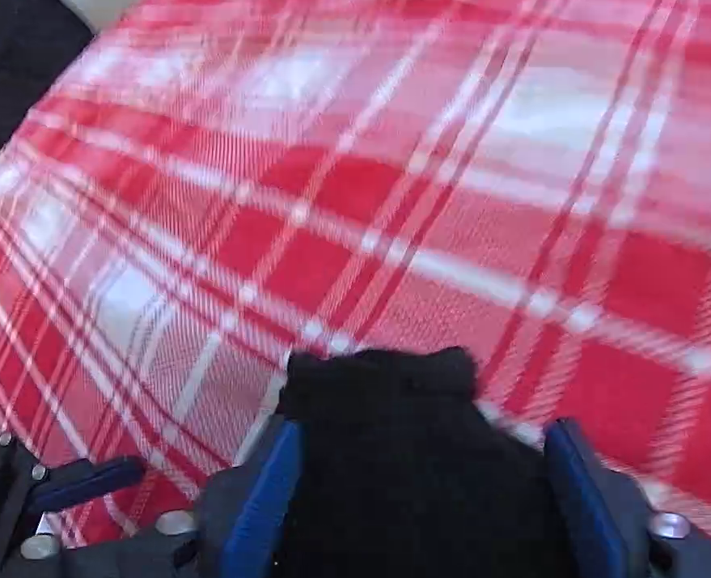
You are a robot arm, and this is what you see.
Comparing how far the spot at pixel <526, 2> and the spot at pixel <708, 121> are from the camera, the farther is the spot at pixel <526, 2>.
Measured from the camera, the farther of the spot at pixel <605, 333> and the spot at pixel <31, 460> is the spot at pixel <31, 460>.
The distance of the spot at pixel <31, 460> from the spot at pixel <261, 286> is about 13.5 cm.
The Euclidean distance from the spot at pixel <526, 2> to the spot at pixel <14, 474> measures 33.9 cm.
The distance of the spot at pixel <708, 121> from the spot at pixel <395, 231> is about 13.2 cm.
